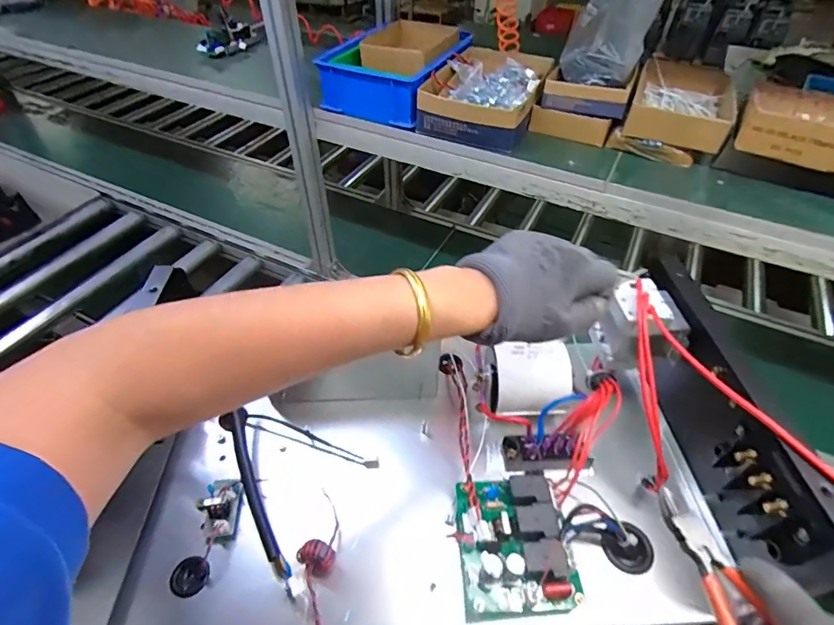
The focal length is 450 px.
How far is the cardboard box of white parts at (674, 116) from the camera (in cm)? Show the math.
Opposite edges: (634, 95), (736, 117)
Real size ≈ 17.0 cm
Size in the image = √((736 - 634)² + (117 - 95)²) = 104 px
Depth = focal length × real size / size in the image = 450 × 17.0 / 104 = 73.6 cm
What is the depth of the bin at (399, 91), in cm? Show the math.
Opposite edges: (321, 107), (472, 36)
Real size ≈ 32.3 cm
Size in the image = √((472 - 321)² + (107 - 36)²) = 167 px
Depth = focal length × real size / size in the image = 450 × 32.3 / 167 = 87.0 cm
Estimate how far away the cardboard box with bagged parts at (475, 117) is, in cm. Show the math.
Opposite edges: (418, 89), (530, 115)
Real size ≈ 20.9 cm
Size in the image = √((530 - 418)² + (115 - 89)²) = 115 px
Depth = focal length × real size / size in the image = 450 × 20.9 / 115 = 81.8 cm
